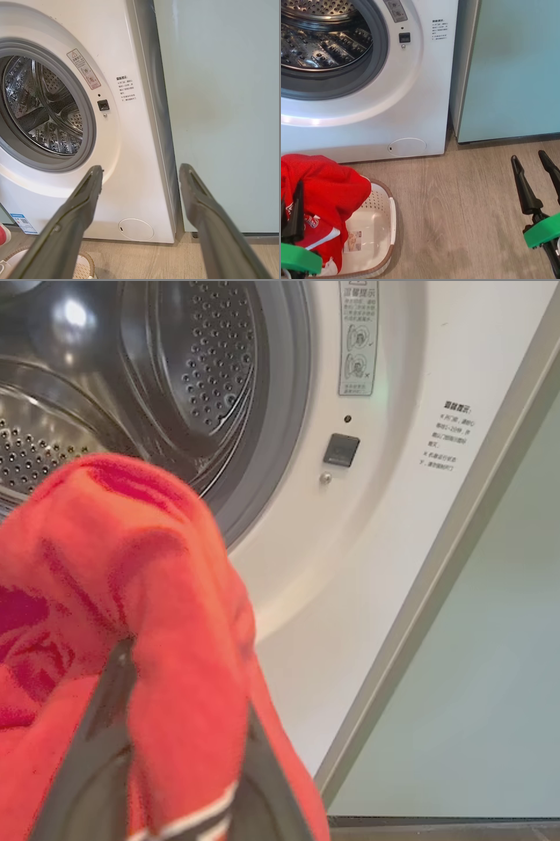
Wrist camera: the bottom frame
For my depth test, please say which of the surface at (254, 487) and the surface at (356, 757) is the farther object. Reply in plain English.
I'd go with the surface at (356, 757).
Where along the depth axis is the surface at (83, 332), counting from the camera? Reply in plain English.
About 34.1 centimeters from the camera.
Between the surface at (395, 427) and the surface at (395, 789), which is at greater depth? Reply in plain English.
I think the surface at (395, 789).
